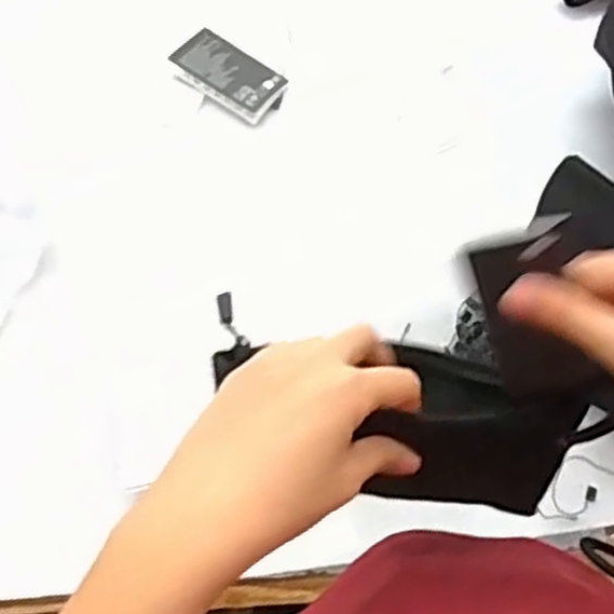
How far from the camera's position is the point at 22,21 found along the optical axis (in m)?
0.696

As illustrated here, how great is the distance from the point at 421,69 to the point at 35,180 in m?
0.327

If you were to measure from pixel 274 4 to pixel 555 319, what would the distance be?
46.7 cm

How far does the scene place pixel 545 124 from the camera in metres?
0.639

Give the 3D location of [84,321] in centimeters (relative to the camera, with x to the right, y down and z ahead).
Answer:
(-17.2, 0.8, 66.6)

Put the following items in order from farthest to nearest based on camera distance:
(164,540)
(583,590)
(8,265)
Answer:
(8,265), (583,590), (164,540)

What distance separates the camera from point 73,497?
0.676 meters

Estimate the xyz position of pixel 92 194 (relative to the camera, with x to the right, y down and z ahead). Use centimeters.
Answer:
(-16.8, -9.2, 65.9)

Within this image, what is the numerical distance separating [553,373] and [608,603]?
115mm

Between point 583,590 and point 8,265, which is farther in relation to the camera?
point 8,265

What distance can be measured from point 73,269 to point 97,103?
14.1 centimetres

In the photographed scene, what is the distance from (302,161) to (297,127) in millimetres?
29

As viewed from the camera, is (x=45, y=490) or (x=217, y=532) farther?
(x=45, y=490)

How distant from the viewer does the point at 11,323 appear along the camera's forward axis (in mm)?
650

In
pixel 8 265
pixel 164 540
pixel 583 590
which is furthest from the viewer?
pixel 8 265

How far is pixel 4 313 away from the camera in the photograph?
0.648m

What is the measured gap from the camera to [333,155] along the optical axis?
0.668 metres

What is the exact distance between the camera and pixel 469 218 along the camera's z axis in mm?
663

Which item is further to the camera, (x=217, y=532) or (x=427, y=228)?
(x=427, y=228)

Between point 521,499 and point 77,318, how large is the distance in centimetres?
39.0

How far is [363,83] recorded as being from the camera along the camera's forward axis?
66.5 centimetres

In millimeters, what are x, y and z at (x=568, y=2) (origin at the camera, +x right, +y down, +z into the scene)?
(232, -272, 657)

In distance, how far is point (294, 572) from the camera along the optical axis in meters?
0.600
